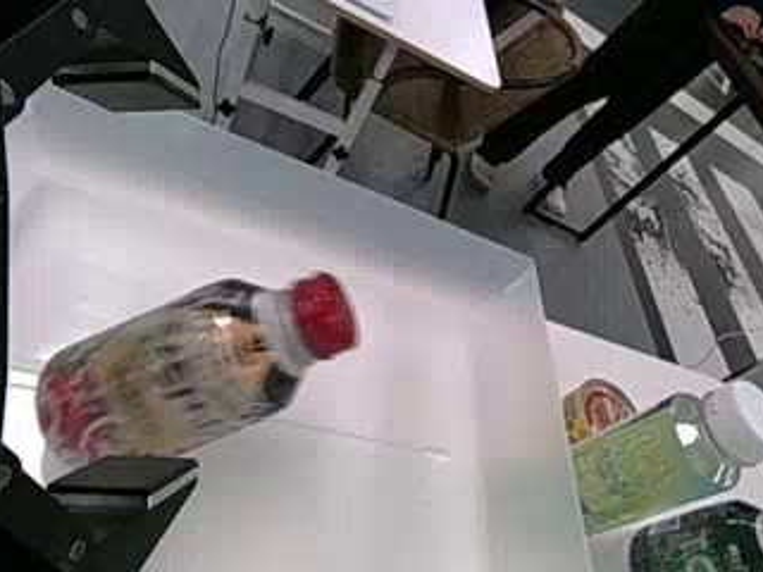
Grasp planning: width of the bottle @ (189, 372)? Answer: roughly 6.0 centimetres
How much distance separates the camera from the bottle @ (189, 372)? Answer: roughly 20.2 centimetres
